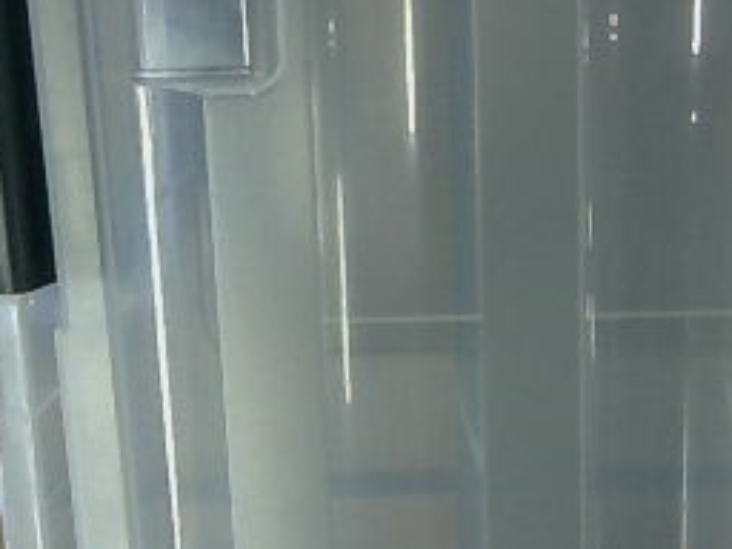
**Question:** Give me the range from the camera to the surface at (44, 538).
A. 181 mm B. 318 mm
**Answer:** B

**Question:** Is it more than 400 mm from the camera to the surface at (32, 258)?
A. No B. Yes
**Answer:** A

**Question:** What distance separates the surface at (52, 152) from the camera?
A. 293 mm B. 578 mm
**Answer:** A

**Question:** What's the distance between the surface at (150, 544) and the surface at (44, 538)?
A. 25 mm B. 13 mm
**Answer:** A

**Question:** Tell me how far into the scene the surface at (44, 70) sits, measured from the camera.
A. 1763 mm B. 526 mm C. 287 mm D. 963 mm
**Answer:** C

